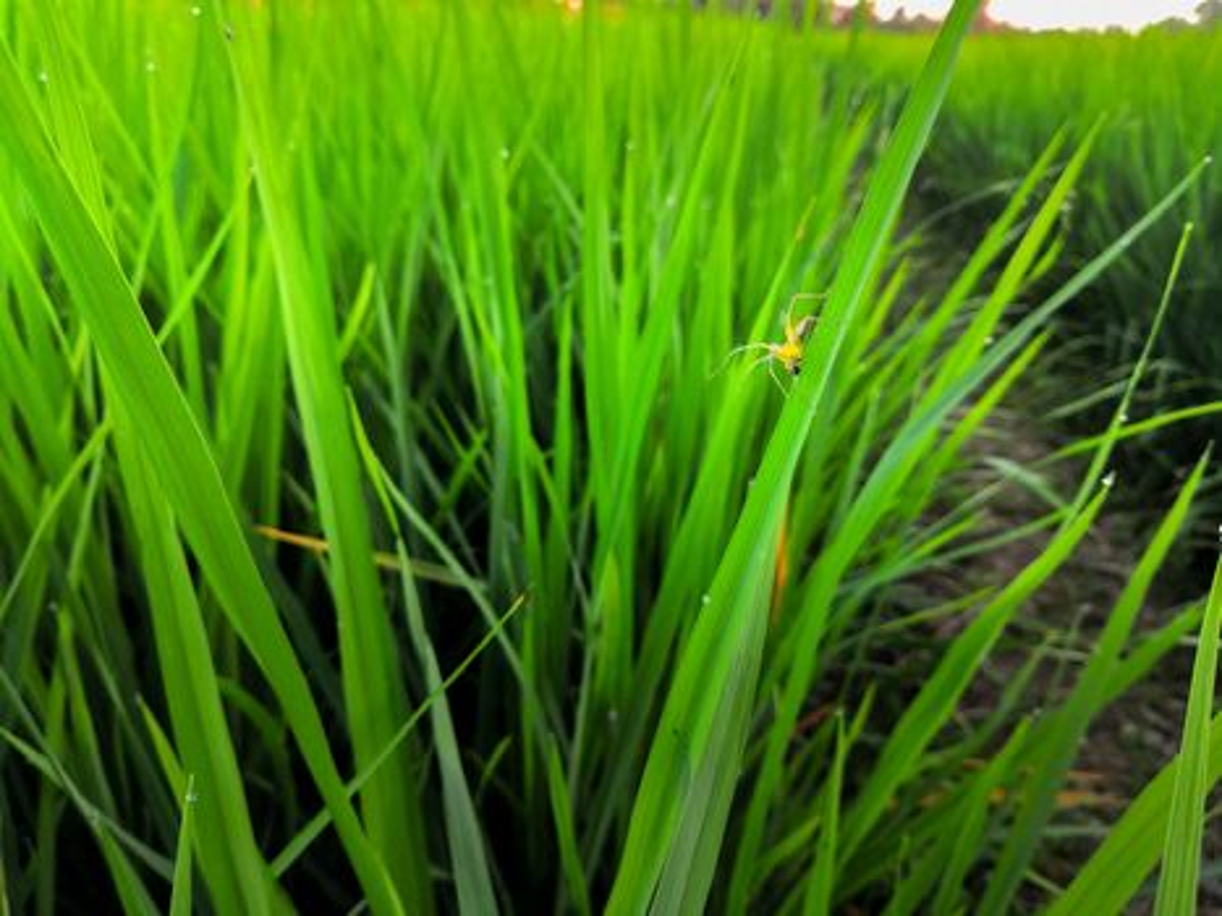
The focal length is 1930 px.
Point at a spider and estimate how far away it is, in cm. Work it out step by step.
Pixel: (786, 346)
Edge pixels: (768, 365), (822, 297)
Apparent size = √((822 − 768)² + (365 − 297)²) = 87 px
True size ≈ 1.4 cm
Depth = focal length × true size ÷ apparent size = 1930 × 1.4 ÷ 87 = 31.1 cm
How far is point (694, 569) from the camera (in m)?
0.368
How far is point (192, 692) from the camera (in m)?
0.259
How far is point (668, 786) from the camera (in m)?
0.271
